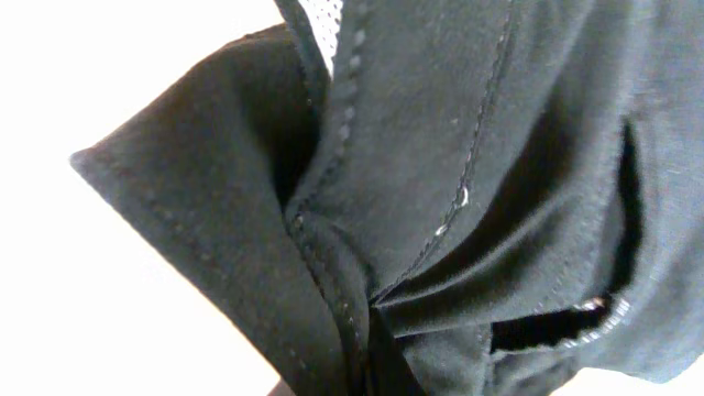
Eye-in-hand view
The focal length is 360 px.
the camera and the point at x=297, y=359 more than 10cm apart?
no
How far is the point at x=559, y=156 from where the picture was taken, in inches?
7.5
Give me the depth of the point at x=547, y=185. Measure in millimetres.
193
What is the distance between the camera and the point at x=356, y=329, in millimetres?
79
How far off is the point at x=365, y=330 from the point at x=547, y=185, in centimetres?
15.8
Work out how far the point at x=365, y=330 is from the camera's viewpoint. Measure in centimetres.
7.8
